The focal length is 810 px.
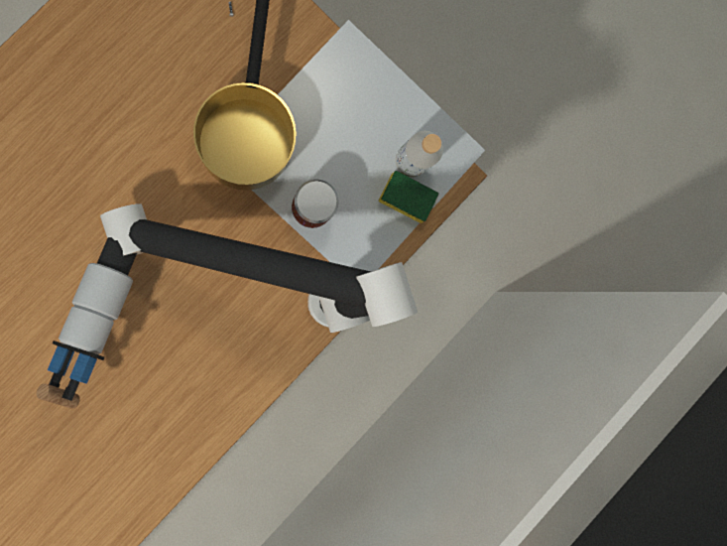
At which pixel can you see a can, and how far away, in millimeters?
(314, 204), 1344 millimeters

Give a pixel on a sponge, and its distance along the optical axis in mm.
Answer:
(409,197), 1438 mm

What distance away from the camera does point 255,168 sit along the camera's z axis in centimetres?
143.8

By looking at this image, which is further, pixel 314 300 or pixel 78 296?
pixel 314 300

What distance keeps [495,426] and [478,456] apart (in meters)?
0.074

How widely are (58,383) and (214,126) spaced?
0.513m

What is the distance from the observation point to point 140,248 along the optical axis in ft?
4.203

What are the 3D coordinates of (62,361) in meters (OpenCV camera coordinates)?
(-0.471, 0.139, 1.258)

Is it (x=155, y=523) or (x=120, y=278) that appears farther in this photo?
(x=155, y=523)

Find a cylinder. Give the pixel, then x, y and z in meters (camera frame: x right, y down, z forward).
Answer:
(57, 396), at (-0.468, 0.189, 1.226)

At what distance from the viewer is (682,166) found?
2345 mm

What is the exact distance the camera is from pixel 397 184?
1436 mm

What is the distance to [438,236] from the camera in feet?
7.354

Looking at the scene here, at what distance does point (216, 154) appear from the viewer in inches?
56.26

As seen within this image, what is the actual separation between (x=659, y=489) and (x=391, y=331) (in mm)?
823

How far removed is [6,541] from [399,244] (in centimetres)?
85.3

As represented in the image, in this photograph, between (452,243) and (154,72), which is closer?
(154,72)

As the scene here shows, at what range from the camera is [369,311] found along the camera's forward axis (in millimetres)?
1127

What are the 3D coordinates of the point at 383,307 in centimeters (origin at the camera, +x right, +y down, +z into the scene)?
(2.7, 4.7, 110.7)

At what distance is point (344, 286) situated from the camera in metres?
1.135

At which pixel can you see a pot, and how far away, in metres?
(246,121), 1.438 metres
